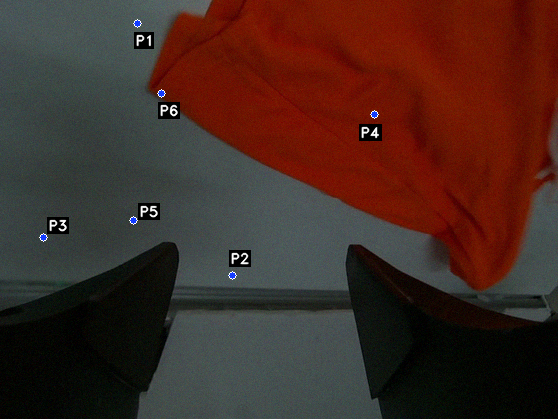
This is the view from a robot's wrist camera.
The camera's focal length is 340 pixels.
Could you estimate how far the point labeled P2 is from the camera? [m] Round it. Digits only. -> 0.33
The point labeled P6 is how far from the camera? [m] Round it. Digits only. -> 0.22
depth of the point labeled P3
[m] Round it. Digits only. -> 0.24
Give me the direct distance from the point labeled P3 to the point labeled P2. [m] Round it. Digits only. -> 0.16
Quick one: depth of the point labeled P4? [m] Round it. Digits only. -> 0.27
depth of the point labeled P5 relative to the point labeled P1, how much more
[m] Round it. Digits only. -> 0.07
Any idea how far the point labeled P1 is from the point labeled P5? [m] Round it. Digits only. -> 0.14
